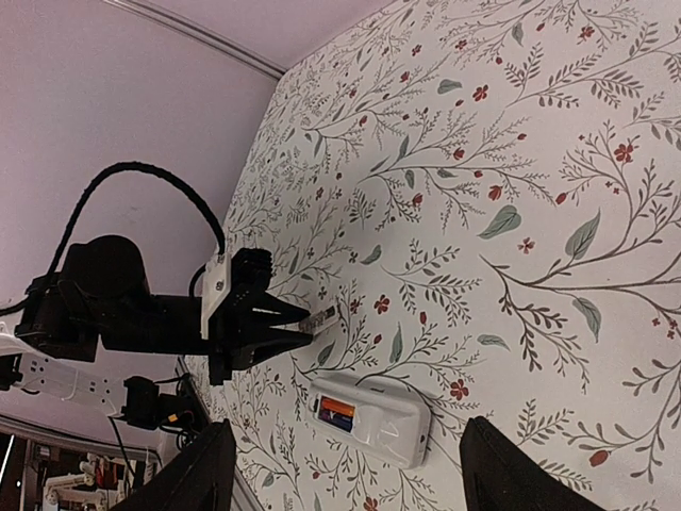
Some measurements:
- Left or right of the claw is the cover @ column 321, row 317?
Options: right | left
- left
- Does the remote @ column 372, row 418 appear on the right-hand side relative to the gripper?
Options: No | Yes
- Yes
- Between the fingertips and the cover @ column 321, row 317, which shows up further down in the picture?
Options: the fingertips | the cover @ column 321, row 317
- the fingertips
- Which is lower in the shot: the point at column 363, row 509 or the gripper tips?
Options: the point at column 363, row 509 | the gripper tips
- the point at column 363, row 509
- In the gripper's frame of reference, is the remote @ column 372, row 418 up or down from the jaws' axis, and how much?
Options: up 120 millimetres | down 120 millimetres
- down 120 millimetres
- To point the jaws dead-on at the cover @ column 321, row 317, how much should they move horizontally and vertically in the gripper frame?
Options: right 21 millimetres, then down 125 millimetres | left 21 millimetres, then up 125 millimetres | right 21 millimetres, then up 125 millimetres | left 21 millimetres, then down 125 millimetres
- left 21 millimetres, then down 125 millimetres
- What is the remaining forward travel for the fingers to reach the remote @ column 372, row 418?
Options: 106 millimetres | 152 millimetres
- 106 millimetres
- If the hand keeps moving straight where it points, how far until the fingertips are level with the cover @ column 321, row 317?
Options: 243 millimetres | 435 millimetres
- 243 millimetres
